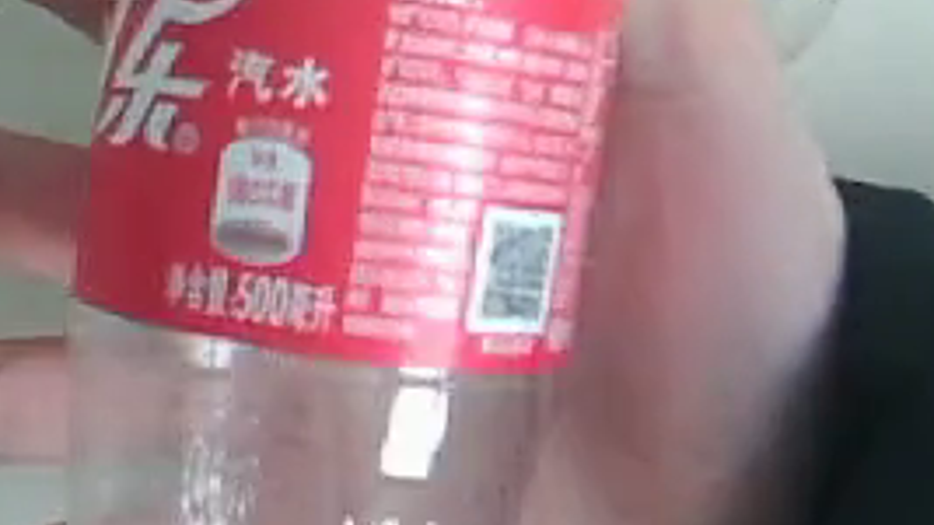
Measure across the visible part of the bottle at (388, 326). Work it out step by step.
Real size ≈ 5.6 cm
Edges: (77, 275), (564, 356)
Size in pixels = √((564 − 77)² + (356 − 275)²) = 494 px
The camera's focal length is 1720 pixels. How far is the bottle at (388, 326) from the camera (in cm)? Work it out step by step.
Distance from the camera = focal length × real size / size in pixels = 1720 × 5.6 / 494 = 19.5 cm
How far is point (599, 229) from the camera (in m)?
0.229
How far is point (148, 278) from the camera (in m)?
0.186
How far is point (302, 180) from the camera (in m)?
0.179
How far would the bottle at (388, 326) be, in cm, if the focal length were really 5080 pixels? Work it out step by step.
Distance from the camera = focal length × real size / size in pixels = 5080 × 5.6 / 494 = 57.6 cm
